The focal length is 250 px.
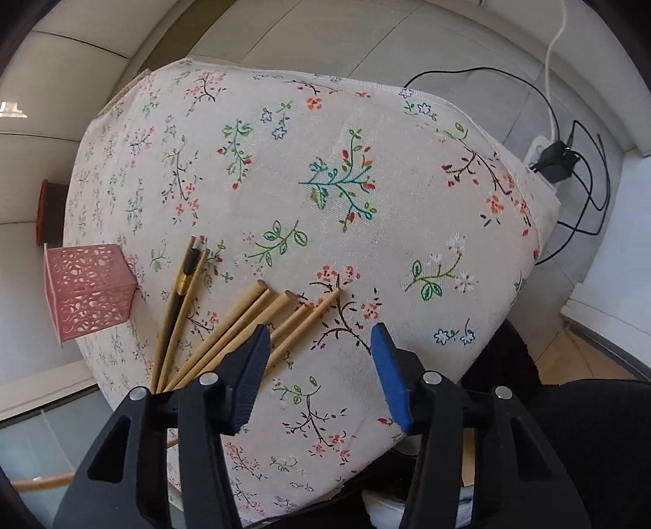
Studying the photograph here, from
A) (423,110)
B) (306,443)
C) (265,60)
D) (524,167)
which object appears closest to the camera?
(524,167)

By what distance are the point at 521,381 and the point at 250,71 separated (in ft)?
1.588

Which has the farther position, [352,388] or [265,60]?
[265,60]

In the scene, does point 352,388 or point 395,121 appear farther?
point 352,388

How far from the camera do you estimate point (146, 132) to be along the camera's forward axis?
0.193 metres

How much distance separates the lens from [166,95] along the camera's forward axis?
180 mm

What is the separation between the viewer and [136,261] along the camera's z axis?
209mm

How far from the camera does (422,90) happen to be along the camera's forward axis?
326 millimetres

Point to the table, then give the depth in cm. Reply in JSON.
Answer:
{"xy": [407, 204], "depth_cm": 12.3}

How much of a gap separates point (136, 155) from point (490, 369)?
0.514 meters

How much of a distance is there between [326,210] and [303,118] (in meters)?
0.063

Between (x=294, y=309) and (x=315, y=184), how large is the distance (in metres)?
0.075

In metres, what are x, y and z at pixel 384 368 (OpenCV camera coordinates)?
(0.026, 0.042, 0.097)

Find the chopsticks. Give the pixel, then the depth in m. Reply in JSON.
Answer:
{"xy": [243, 322], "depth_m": 0.161}

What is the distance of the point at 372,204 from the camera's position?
0.129 m

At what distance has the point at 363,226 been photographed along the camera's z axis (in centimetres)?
13.2

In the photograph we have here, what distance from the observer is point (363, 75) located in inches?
13.98

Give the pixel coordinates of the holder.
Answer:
(85, 293)

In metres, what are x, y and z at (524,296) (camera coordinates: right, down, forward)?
(0.338, 0.045, 0.315)

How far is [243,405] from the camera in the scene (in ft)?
0.248
